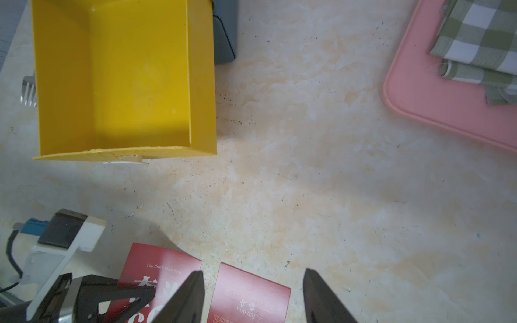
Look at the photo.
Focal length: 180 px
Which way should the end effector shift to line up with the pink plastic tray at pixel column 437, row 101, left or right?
Right for the pink plastic tray at pixel column 437, row 101.
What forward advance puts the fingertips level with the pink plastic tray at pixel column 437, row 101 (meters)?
Approx. 0.165 meters.
